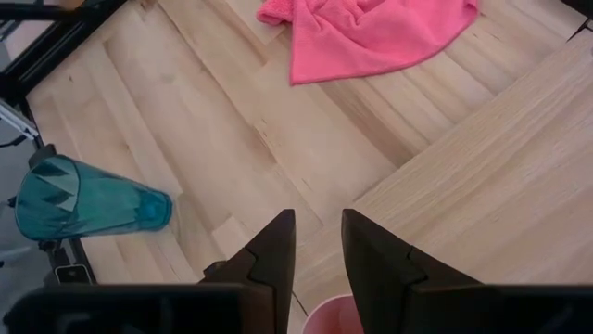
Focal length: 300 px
Query: If the image were rotated a full 360 degrees, which side would the teal cup be on, right or left?
Result: left
Query: If the gripper moved sideways into the teal cup, which side of the gripper, right or left, would trail behind the contact, as the camera sees it?
Result: right
